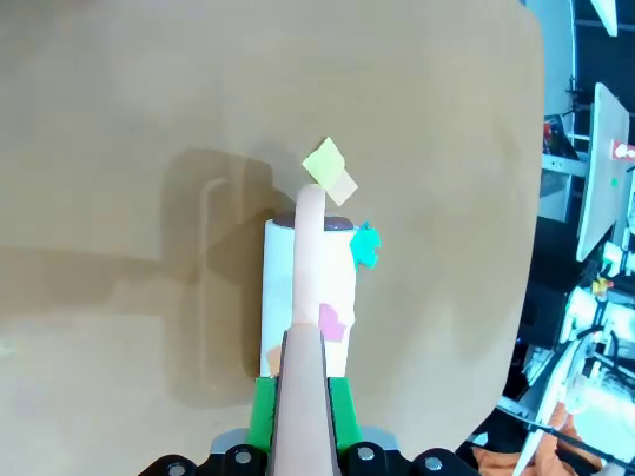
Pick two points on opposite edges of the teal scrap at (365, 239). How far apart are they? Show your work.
Physical span ≈ 2.8 cm
Edges: (363, 265), (368, 221)
Apparent span = √((368 - 363)² + (265 - 221)²) = 44 px
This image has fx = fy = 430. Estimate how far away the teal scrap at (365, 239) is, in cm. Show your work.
Distance = focal length · physical span / apparent span = 430 · 2.8 / 44 = 27.4 cm
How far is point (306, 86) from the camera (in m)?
0.210
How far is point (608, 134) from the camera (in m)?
1.202
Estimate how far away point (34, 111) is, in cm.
12.8
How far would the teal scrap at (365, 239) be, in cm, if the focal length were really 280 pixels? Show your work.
Distance = focal length · physical span / apparent span = 280 · 2.8 / 44 = 17.8 cm
